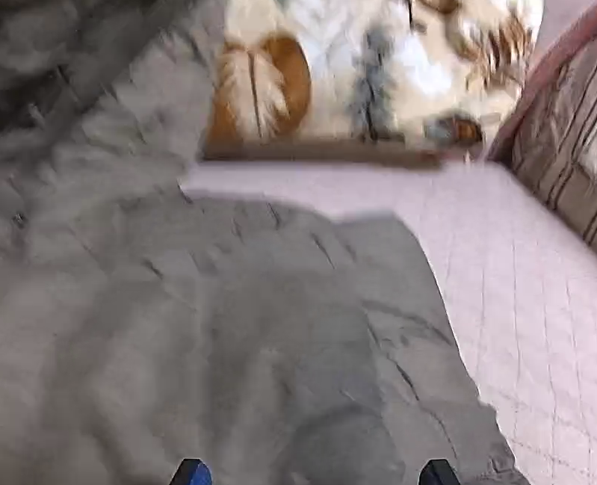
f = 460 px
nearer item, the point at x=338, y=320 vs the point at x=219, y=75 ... point at x=338, y=320
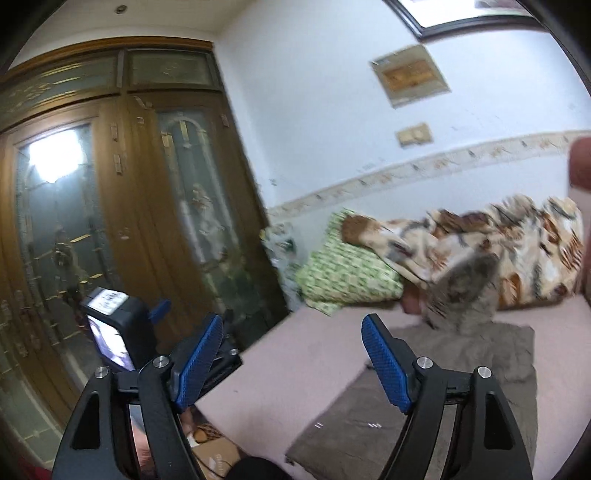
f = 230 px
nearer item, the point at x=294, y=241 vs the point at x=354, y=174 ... point at x=354, y=174
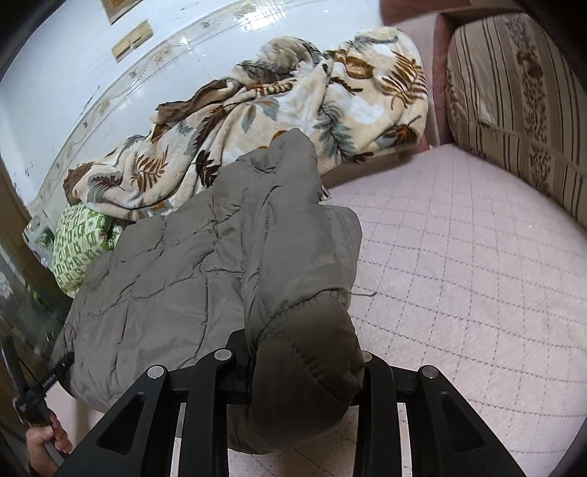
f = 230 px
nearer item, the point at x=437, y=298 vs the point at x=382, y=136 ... point at x=437, y=298
